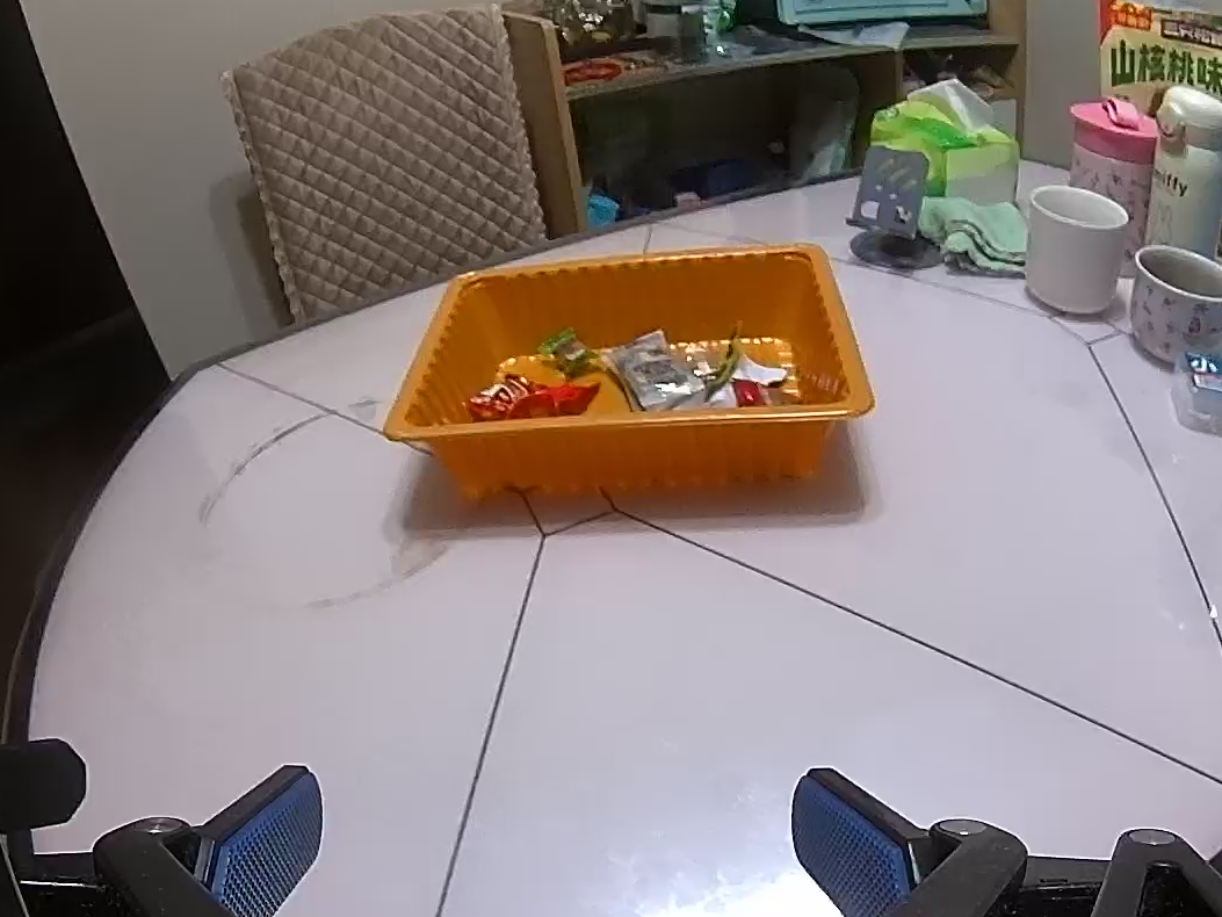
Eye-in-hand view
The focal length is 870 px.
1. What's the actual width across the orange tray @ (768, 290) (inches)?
11
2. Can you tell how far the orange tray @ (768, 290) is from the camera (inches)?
23
